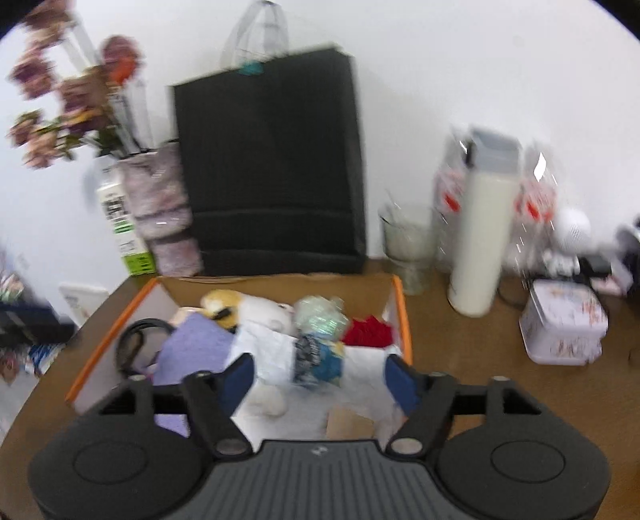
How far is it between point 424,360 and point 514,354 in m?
0.114

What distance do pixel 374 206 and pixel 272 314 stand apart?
237 millimetres

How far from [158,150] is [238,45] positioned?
0.200 m

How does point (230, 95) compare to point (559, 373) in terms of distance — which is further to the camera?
point (230, 95)

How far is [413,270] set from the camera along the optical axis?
37.4 centimetres

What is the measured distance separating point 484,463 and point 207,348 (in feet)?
0.874

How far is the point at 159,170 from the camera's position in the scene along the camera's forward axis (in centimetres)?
37.1

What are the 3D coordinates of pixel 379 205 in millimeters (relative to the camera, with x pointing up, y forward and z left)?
(129, 438, -93)

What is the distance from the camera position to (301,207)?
0.356 meters

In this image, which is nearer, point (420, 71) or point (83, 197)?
point (420, 71)

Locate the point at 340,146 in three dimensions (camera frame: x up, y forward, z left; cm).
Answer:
(15.4, 29.4, -2.3)

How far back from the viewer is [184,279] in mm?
366

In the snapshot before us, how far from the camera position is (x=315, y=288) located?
336 millimetres

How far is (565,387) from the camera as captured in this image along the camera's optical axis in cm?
23.4

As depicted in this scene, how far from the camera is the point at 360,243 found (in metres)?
0.373

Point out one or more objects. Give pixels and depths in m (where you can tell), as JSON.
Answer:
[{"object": "black cable", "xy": [134, 340]}, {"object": "black paper bag", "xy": [272, 160], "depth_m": 0.329}, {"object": "white tin", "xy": [564, 324], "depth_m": 0.235}, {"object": "white plush toy", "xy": [264, 316], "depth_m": 0.320}, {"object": "glass", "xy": [408, 244]}, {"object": "white bottle", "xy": [484, 236], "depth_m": 0.286}]

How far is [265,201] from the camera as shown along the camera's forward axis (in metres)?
0.365

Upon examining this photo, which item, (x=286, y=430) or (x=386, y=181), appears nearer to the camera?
(x=286, y=430)
